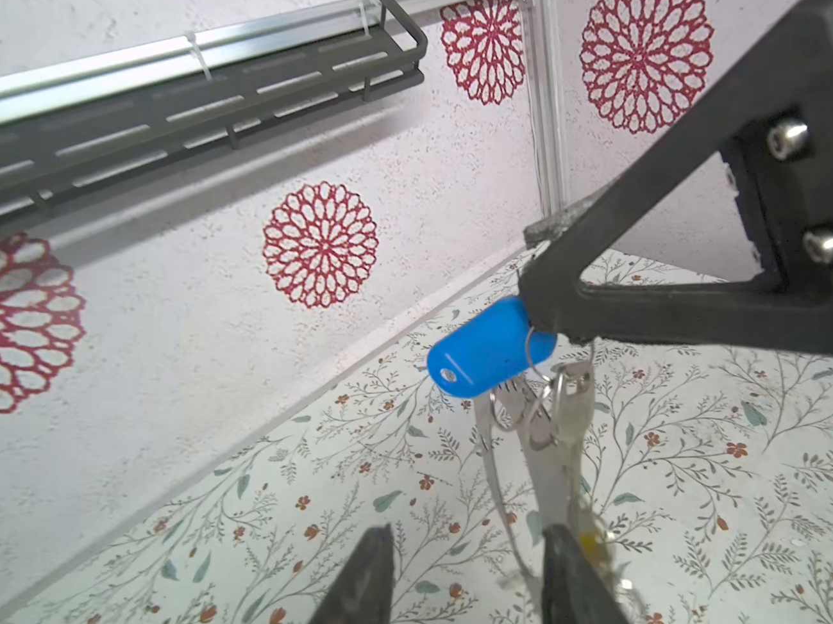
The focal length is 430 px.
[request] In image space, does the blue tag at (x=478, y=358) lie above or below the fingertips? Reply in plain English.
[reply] The blue tag at (x=478, y=358) appears above the fingertips in the image.
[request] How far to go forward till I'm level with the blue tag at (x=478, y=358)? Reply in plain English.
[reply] Moving straight along its axis, the tool tip reaches the level of the blue tag at (x=478, y=358) after 4.7 centimetres.
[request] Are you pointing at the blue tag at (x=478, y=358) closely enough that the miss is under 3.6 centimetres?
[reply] Yes
